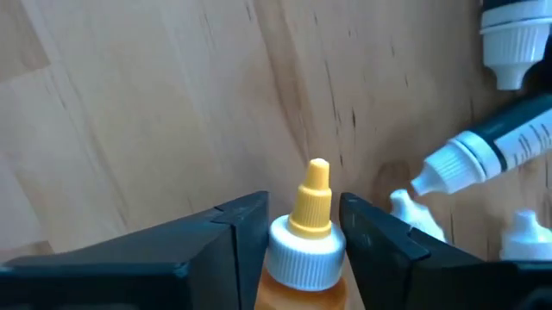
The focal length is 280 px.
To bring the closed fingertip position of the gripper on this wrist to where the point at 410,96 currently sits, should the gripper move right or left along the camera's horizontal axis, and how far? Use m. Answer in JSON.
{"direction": "right", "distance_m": 0.037}

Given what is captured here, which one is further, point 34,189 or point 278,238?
point 34,189

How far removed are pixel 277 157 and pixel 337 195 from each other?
29 millimetres

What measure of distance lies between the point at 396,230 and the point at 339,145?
43mm

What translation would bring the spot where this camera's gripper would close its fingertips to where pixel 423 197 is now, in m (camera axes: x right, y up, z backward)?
(0.045, 0.003, 0.000)

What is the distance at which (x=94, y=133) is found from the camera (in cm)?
11.5

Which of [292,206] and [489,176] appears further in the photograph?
[292,206]

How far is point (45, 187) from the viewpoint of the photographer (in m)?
0.12

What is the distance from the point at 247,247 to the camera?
0.231 ft

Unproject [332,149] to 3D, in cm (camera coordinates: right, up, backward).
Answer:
(2.0, 0.3, -10.8)

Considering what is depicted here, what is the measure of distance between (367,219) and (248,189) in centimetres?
5.1

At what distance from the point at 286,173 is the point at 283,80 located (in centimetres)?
3.6

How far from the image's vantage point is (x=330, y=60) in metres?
0.10

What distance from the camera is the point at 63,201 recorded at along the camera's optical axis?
123mm

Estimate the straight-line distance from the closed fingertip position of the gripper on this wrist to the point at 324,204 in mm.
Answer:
18

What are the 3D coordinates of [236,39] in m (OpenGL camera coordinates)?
(-0.016, 0.043, -0.102)

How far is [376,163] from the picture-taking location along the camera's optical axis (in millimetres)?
108

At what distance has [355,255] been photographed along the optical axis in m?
0.09

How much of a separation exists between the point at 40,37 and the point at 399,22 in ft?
0.44

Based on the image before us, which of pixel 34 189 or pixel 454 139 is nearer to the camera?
pixel 454 139

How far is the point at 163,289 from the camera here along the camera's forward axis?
3.6cm

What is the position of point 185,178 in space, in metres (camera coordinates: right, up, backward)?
(-0.039, -0.009, -0.116)

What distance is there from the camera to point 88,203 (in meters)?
0.12

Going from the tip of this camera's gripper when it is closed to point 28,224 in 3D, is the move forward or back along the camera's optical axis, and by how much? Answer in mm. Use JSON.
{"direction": "forward", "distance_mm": 18}

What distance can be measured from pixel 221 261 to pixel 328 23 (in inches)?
3.37
